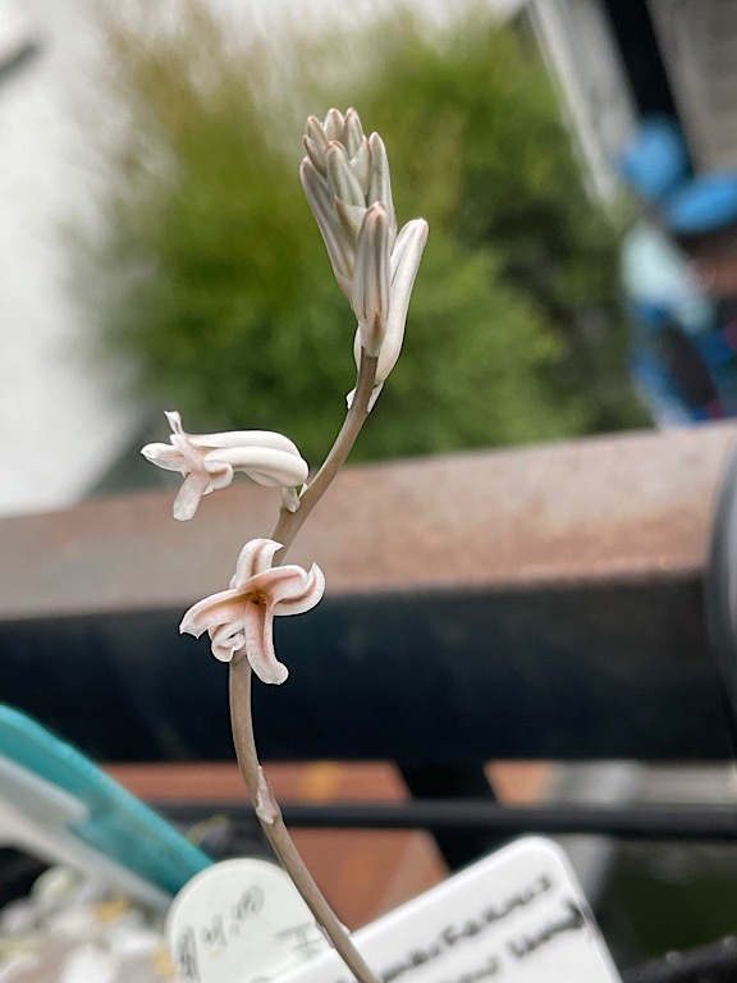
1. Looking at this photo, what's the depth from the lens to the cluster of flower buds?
142mm
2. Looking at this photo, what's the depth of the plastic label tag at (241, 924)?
201mm
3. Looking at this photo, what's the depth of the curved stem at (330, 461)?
139mm
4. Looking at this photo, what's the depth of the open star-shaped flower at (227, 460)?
138mm
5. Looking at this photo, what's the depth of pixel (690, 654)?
282mm
